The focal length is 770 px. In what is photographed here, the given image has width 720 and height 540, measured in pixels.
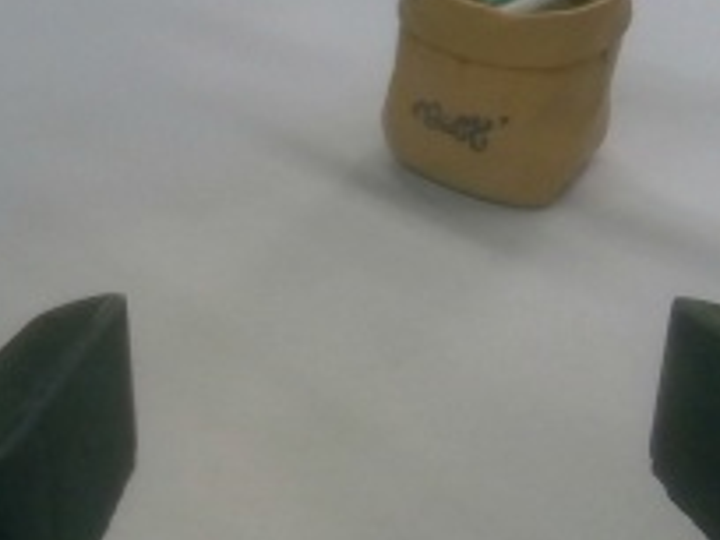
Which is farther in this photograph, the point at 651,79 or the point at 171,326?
the point at 651,79

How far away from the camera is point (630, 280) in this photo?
0.260 meters

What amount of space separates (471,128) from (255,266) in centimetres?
9.0

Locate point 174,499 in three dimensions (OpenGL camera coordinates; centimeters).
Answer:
(-5.1, -6.3, -20.8)

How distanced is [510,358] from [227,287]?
0.327ft

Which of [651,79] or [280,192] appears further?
[651,79]

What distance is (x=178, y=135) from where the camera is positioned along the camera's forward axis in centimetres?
34.3

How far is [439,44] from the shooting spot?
0.261 m

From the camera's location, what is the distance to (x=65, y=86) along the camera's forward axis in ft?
1.250

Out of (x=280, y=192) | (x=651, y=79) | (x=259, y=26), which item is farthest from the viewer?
(x=259, y=26)

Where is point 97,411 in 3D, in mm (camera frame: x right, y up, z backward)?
(-30, -16, -86)

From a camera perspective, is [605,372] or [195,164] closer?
[605,372]

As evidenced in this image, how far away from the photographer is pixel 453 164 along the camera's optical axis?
287 mm

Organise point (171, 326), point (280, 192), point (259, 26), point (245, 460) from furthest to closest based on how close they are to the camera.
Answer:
point (259, 26)
point (280, 192)
point (171, 326)
point (245, 460)

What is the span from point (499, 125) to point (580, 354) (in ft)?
0.271

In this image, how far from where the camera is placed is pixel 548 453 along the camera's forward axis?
8.38 inches

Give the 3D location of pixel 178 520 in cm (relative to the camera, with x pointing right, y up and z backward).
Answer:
(-4.9, -6.8, -20.3)

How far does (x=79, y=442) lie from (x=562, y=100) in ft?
0.712

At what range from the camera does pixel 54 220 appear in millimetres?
302

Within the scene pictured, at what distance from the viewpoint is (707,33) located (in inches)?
14.93

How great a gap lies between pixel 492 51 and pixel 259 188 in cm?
10.9

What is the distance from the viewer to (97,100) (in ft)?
1.212

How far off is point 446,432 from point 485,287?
6.1cm
